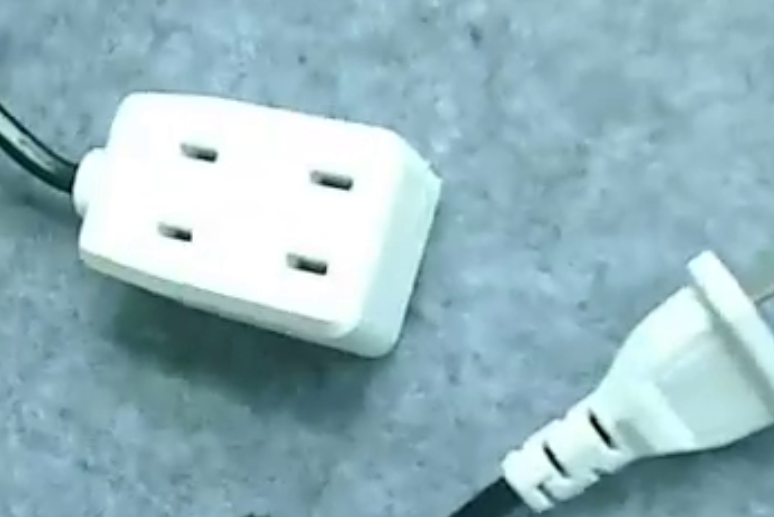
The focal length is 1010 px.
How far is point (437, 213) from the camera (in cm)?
15.5
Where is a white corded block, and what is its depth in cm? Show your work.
Position in the image: (274, 220)
Edges: (223, 314), (279, 109)
Apparent size = √((279 − 223)² + (314 − 109)²) = 213 px
Real size ≈ 3.1 cm
Distance from the camera = focal length × real size / apparent size = 1010 × 3.1 / 213 = 14.7 cm
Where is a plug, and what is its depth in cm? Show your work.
Position in the image: (701, 377)
Edges: (672, 297), (721, 446)
Apparent size = √((721 − 672)² + (446 − 297)²) = 157 px
Real size ≈ 2.1 cm
Distance from the camera = focal length × real size / apparent size = 1010 × 2.1 / 157 = 13.5 cm
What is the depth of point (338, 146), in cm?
14.1
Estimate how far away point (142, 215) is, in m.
0.151
